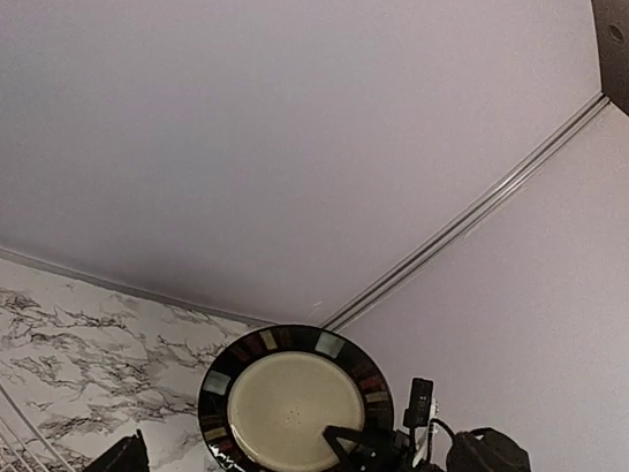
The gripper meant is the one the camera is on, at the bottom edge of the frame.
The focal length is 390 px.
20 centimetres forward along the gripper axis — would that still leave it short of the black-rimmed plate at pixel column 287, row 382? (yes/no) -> Yes
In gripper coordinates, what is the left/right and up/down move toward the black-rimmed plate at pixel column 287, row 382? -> Left: 0.9 centimetres, then down: 22.5 centimetres
